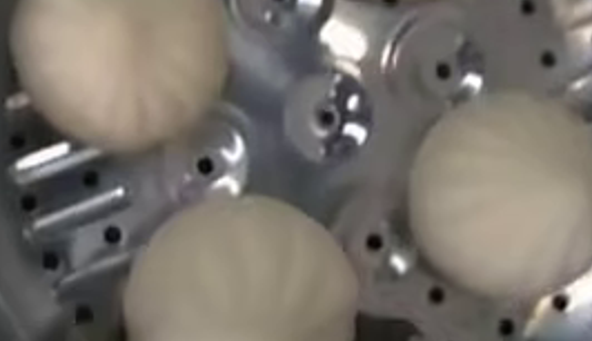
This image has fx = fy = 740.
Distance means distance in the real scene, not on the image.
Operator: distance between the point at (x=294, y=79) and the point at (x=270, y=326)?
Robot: Roughly 99 millimeters in a straight line.
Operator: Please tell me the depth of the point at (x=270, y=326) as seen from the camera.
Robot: Somewhere near 230 millimeters.
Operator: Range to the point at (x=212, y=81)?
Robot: 252 millimeters.
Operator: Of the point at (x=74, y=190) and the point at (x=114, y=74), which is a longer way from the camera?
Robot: Looks like the point at (x=74, y=190).
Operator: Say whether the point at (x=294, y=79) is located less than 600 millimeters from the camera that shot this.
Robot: Yes
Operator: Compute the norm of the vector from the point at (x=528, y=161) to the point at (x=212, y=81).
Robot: It's about 111 millimeters.
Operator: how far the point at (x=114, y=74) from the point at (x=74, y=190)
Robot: I'd say 57 millimeters.
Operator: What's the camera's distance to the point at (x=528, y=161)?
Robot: Approximately 259 millimeters.
